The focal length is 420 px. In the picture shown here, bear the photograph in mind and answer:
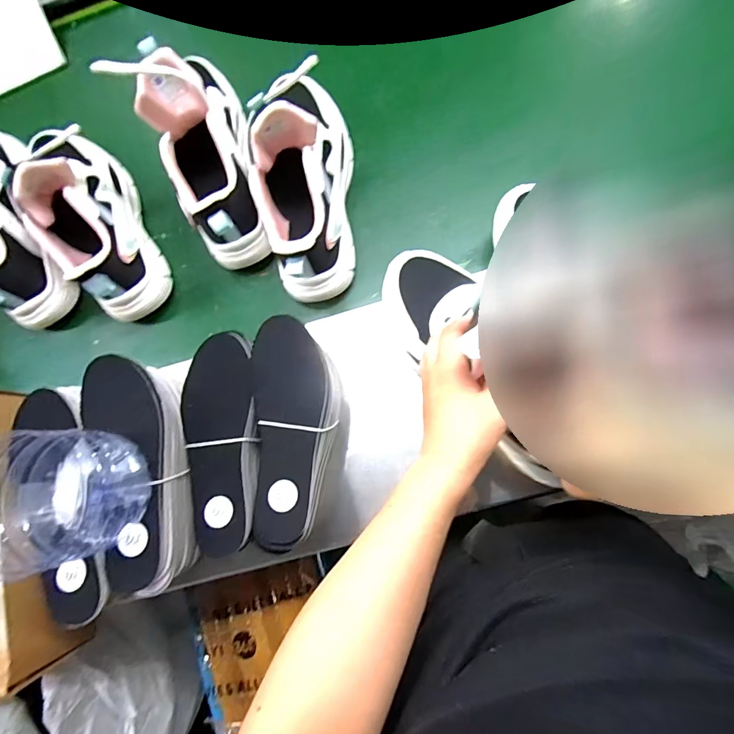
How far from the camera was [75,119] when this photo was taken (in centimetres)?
59.2

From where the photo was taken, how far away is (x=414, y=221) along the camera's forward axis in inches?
20.11

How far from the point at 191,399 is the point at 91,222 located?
0.222 m

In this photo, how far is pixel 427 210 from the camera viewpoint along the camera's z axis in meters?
0.512

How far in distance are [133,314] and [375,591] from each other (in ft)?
1.401

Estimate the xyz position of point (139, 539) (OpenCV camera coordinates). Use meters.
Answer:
(-0.200, 0.152, 0.373)

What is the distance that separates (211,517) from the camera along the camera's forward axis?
39.9 centimetres

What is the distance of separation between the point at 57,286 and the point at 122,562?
0.350m

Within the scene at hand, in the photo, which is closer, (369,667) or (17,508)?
(369,667)

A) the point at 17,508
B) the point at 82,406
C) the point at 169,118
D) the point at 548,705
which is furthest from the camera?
the point at 169,118

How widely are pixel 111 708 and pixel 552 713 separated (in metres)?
0.826

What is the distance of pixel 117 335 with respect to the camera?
1.726 ft

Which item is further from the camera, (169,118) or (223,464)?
(169,118)

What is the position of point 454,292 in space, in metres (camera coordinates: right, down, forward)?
(0.082, -0.070, 0.397)

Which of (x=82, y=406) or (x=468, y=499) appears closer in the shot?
(x=82, y=406)

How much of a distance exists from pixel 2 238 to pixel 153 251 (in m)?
0.155

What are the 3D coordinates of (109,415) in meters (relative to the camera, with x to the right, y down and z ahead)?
(-0.239, 0.045, 0.393)

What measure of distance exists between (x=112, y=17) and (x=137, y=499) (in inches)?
28.32

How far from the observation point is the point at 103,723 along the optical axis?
2.256ft

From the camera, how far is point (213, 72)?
1.712 feet

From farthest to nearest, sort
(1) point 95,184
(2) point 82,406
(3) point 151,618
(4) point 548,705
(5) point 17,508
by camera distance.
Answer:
(3) point 151,618, (1) point 95,184, (2) point 82,406, (5) point 17,508, (4) point 548,705

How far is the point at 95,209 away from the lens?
0.463 m

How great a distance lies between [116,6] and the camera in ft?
2.109
